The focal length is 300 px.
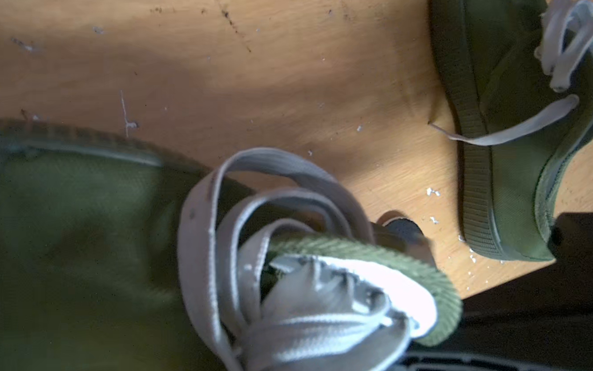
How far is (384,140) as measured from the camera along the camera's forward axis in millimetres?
252

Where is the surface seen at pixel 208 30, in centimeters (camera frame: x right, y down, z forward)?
(-5.3, -8.5, 17.4)

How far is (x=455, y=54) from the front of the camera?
0.840 ft

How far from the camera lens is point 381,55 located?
24.6 cm

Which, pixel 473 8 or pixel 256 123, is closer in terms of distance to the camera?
pixel 256 123

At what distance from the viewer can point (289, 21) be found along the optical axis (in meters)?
0.20

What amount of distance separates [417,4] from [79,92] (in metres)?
0.26

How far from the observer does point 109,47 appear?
146 mm

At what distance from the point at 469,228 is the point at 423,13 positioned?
17.7 cm

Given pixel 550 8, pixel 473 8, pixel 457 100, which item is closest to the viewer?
pixel 550 8

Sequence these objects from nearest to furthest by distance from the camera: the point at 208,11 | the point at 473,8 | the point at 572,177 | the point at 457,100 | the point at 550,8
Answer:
the point at 208,11, the point at 550,8, the point at 473,8, the point at 457,100, the point at 572,177

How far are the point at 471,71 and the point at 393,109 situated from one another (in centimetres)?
6.0

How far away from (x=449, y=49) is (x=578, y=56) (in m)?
0.08

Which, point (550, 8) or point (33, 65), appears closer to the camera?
point (33, 65)

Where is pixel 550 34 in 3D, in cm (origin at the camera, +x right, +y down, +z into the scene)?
(15.1, -8.5, 21.1)

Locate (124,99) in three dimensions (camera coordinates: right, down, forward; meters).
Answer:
(-0.093, -0.043, 0.151)

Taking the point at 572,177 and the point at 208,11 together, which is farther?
the point at 572,177

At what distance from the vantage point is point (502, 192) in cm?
26.1

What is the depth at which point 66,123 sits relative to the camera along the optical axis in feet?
0.45

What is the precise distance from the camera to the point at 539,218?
0.25m

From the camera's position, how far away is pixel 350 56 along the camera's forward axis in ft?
0.76

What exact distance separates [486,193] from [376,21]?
15.7cm

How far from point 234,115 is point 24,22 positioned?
0.11m
